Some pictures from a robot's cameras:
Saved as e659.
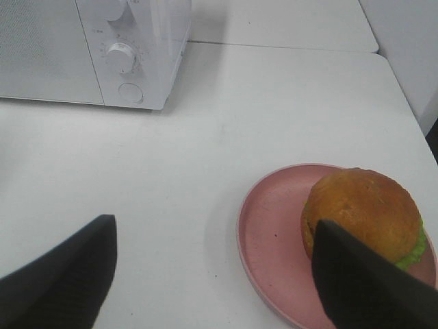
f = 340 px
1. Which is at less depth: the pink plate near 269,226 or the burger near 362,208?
the burger
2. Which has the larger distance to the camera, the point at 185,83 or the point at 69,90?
the point at 185,83
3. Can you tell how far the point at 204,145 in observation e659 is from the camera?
497 mm
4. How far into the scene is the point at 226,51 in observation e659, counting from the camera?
674 mm
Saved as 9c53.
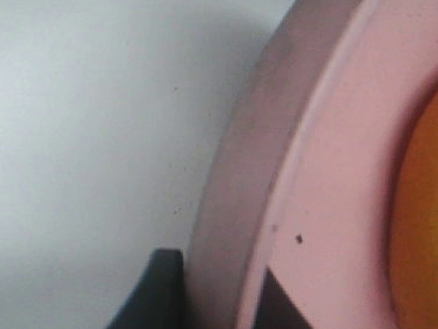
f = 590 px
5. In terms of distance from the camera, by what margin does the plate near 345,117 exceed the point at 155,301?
38 mm
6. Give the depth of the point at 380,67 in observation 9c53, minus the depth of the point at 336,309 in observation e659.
33 mm
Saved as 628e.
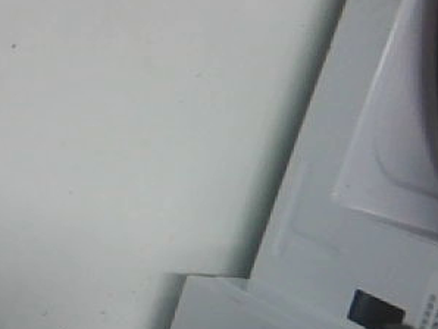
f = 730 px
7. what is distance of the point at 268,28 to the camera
305 mm
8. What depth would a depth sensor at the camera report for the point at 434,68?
305 mm
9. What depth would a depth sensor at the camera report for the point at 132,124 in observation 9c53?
212 mm
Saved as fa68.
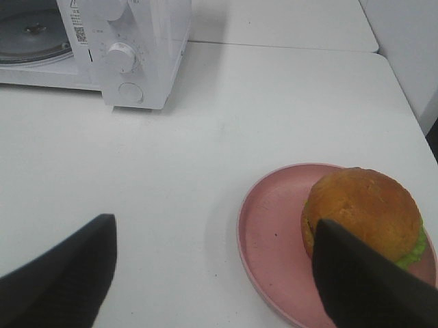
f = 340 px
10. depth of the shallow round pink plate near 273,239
388 mm
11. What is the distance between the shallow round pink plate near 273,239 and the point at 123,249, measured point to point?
169 mm
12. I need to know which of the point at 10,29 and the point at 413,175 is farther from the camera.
the point at 10,29
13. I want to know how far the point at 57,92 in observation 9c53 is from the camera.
191 mm
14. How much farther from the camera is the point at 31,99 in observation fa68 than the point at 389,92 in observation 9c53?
422 mm
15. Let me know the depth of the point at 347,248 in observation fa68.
98 mm
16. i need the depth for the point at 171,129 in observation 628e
287 mm
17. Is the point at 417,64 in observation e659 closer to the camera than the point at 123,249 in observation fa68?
nope
